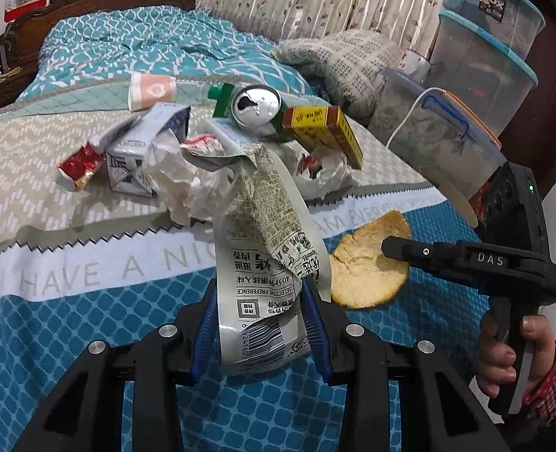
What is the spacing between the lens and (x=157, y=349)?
6.3 centimetres

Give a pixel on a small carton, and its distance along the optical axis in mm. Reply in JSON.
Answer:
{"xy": [129, 158], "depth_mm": 163}

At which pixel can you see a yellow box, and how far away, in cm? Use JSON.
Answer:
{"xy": [324, 127], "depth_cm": 21.2}

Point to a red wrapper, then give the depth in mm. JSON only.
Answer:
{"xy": [77, 164], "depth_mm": 144}

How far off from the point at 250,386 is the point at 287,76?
0.809m

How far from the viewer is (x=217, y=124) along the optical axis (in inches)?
9.98

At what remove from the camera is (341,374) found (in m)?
0.064

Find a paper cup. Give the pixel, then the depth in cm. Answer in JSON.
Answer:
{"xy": [151, 91], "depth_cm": 32.3}

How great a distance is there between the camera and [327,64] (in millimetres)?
631

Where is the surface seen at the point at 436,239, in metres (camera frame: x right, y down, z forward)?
(0.234, 0.020, 0.305)

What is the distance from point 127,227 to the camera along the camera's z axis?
16.5 cm

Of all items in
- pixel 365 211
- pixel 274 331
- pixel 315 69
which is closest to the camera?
pixel 274 331

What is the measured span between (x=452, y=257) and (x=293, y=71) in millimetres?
809

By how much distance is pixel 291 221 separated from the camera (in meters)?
0.120

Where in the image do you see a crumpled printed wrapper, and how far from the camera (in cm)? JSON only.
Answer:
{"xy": [264, 254], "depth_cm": 10.9}

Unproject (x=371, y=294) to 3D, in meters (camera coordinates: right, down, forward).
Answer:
(0.077, 0.055, 0.183)

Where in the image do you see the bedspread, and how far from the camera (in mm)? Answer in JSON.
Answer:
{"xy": [69, 341], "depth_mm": 93}

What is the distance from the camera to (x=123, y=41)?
0.806 m

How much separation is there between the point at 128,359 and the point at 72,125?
358 mm

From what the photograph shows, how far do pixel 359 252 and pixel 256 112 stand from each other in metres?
0.172

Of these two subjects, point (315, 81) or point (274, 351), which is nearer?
point (274, 351)

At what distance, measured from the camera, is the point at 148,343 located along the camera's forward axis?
64 millimetres

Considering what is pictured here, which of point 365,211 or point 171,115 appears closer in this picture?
point 171,115
